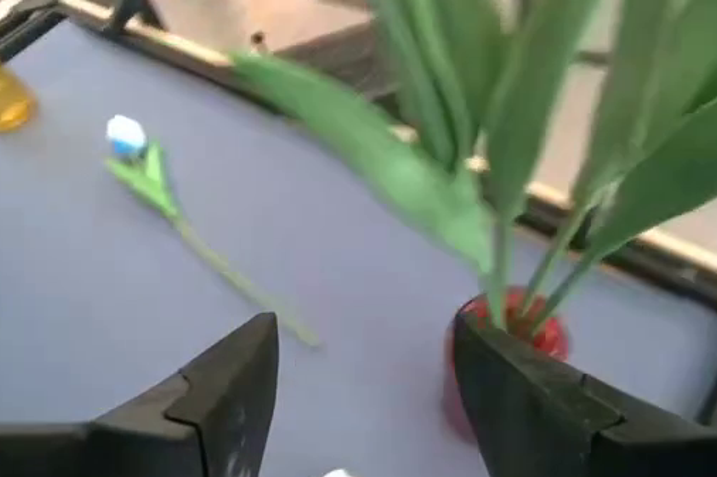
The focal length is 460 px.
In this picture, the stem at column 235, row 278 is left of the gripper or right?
left
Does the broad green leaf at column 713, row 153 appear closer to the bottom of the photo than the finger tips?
no
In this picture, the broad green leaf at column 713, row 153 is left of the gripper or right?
right
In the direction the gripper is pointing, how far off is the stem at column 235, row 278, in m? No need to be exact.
0.25
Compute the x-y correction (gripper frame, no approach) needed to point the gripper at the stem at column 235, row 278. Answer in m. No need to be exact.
left 0.08, down 0.09
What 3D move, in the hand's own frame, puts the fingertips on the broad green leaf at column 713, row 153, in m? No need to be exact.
right 0.08, up 0.04, forward 0.01
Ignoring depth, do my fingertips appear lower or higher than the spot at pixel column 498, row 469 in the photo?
higher
